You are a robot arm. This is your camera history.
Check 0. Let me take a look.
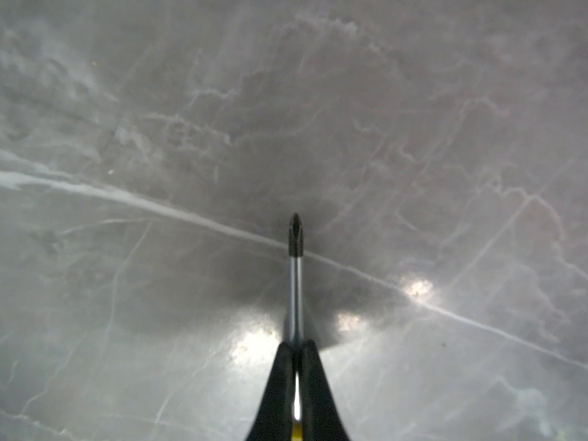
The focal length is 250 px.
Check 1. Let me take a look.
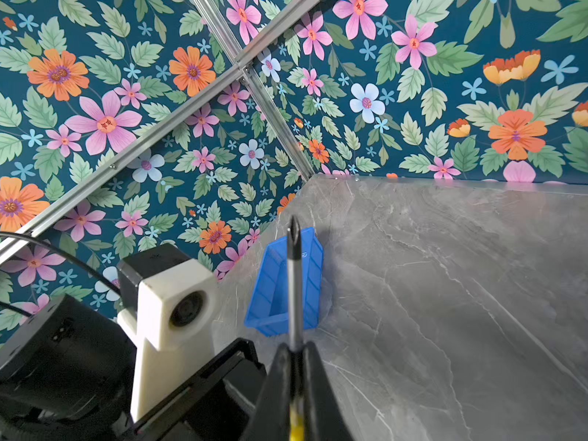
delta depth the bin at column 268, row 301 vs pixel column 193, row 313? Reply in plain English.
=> Along the viewing axis, the bin at column 268, row 301 lies beyond pixel column 193, row 313 by 40.3 cm.
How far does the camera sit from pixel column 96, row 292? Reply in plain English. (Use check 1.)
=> The distance from the camera to pixel column 96, row 292 is 62.7 cm.
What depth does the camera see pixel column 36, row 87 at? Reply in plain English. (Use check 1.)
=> Pixel column 36, row 87 lies at roughly 50.2 cm from the camera.
